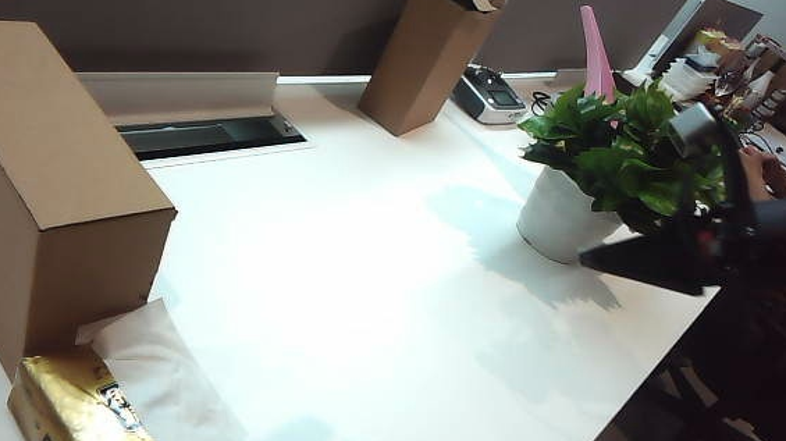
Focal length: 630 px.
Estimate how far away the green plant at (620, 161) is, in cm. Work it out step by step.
Physical size ≈ 16.2 cm
Edge pixels: (586, 194), (673, 112)
Apparent size = √((673 - 586)² + (194 - 112)²) = 120 px
Depth = focal length · physical size / apparent size = 630 · 16.2 / 120 = 85.0 cm
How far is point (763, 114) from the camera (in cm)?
281.7
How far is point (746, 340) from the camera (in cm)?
173.6
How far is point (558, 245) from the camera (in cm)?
99.4
